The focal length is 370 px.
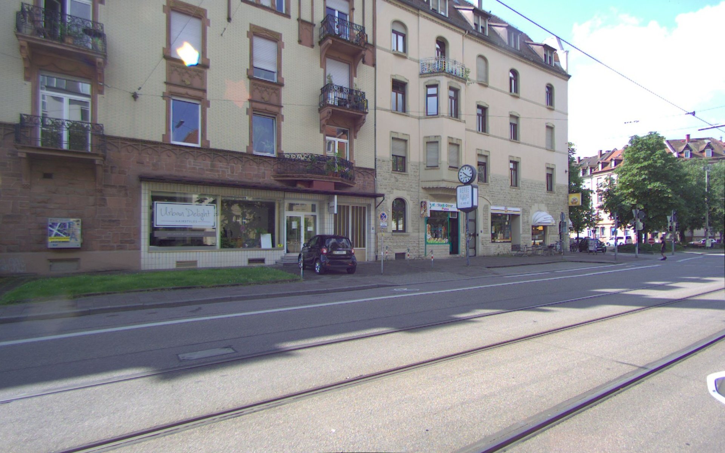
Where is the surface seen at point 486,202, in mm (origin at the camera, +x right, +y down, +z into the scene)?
(8784, -1826, 26967)

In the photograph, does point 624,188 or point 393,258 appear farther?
point 624,188

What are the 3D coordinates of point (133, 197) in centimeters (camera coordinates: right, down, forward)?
(-919, -118, 1473)

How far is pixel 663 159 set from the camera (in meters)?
43.0

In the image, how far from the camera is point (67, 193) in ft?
44.6

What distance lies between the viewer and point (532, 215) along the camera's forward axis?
29.9 metres

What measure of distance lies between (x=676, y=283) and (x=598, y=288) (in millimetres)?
3125

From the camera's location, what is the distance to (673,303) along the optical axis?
812 cm

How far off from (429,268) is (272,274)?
7.52 meters

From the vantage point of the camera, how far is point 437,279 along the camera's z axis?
14.0m

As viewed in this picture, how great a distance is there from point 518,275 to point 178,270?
1305 centimetres

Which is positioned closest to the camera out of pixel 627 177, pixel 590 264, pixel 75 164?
pixel 75 164

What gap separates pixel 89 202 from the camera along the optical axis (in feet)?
45.8

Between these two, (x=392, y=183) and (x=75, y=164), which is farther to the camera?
(x=392, y=183)

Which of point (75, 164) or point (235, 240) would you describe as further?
point (235, 240)

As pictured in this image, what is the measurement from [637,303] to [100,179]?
1755 cm

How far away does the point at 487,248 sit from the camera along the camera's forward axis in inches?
1061

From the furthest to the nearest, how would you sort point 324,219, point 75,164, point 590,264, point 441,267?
point 590,264, point 324,219, point 441,267, point 75,164

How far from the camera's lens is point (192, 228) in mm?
15914

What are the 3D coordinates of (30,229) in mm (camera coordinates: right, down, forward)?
(-11743, 21, 13021)

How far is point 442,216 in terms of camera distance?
2453cm

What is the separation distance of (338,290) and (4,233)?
38.4ft

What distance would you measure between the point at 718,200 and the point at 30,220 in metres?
72.3
